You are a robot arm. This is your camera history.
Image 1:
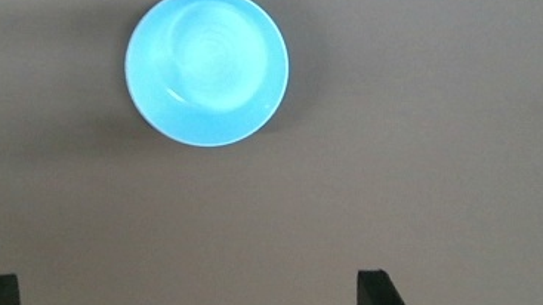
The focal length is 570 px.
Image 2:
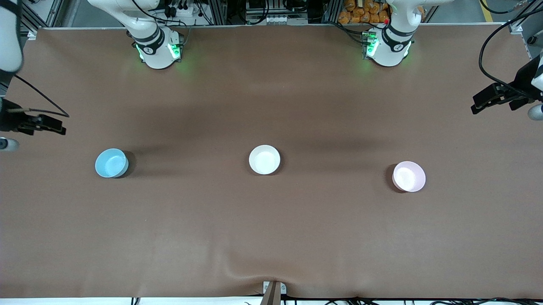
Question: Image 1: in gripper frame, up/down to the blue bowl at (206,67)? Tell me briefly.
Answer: A correction of 3.0 centimeters up.

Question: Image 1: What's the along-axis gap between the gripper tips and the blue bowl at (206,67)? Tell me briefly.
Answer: Approx. 31.0 centimeters.

